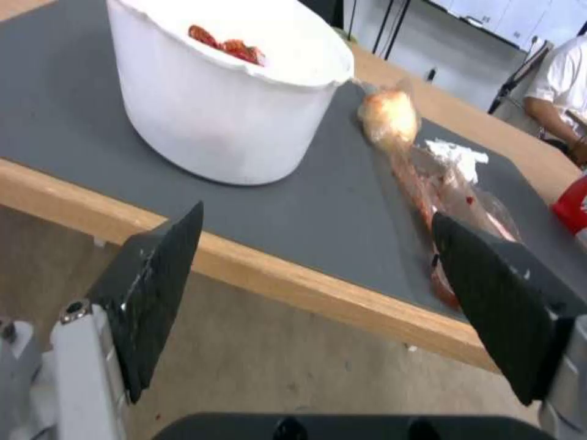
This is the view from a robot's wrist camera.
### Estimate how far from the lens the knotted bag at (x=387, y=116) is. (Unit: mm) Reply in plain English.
The depth is 398 mm.

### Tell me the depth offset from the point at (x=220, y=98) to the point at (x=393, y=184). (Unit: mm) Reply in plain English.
168 mm more distance.

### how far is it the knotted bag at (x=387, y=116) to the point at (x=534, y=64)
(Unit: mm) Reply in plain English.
2126 mm or so.

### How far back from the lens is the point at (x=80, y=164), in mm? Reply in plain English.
It's roughly 223 mm from the lens.

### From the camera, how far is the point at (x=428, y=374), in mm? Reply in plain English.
The point at (x=428, y=374) sits about 1196 mm away.

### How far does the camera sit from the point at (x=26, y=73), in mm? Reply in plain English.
About 257 mm.

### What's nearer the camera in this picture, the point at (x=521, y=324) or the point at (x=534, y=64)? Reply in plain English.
The point at (x=521, y=324), by the look of it.

